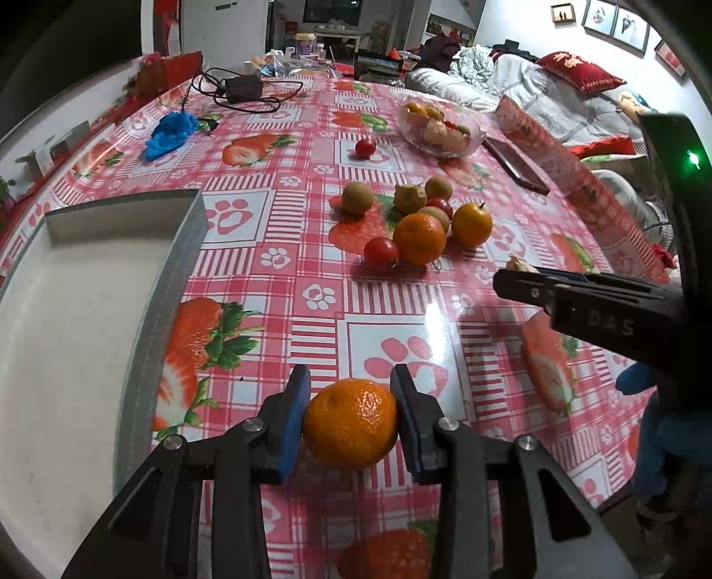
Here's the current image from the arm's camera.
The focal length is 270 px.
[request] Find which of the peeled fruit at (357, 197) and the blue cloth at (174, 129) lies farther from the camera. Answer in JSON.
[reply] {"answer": "blue cloth"}
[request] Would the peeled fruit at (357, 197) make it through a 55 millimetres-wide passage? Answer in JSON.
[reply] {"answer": true}
